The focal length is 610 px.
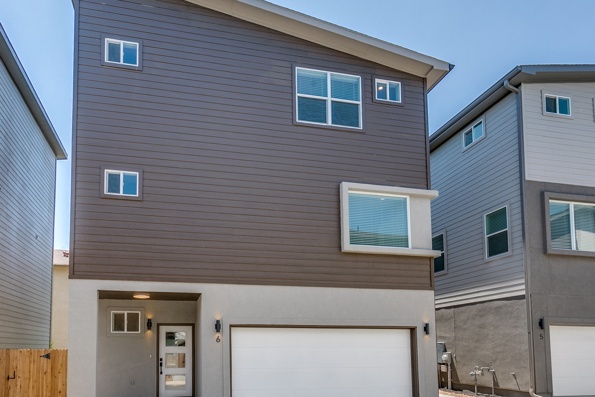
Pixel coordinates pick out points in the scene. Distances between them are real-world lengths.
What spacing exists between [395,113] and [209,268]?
217 inches

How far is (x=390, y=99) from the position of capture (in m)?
13.8

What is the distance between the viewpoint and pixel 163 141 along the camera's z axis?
11.6 metres

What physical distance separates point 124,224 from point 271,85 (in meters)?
4.26

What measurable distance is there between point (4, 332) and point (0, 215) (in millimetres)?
2894

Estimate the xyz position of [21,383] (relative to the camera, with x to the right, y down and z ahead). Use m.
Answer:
(-5.39, 3.61, 11.64)

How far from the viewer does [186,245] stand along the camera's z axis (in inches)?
451

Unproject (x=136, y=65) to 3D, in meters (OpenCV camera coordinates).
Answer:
(-3.17, -2.62, 11.71)

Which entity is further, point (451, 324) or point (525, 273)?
point (451, 324)

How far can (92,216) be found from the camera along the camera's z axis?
35.6 ft

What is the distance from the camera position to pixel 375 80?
44.9 ft

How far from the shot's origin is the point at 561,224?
1456cm

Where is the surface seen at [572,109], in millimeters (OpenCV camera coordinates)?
(6684, -2183, 15132)

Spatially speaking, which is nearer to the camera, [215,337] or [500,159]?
[215,337]

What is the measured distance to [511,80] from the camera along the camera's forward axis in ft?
48.1

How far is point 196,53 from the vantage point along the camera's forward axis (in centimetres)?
1228

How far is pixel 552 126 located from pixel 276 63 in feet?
22.6

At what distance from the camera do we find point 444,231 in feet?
60.6

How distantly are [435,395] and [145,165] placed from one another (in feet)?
24.6

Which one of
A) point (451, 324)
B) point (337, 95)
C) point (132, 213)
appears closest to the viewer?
point (132, 213)

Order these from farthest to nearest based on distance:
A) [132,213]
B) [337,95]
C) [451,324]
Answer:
[451,324]
[337,95]
[132,213]

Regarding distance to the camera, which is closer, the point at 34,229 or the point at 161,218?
the point at 161,218

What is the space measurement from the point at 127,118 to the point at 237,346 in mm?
4892
